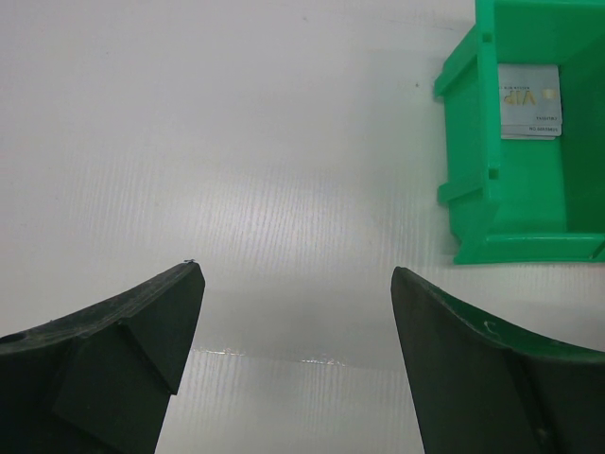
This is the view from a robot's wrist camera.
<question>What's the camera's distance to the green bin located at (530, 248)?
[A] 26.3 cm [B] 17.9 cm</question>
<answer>[A] 26.3 cm</answer>
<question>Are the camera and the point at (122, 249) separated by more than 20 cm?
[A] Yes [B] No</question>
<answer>[A] Yes</answer>
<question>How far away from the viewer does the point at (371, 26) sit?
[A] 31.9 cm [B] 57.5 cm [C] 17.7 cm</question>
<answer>[A] 31.9 cm</answer>
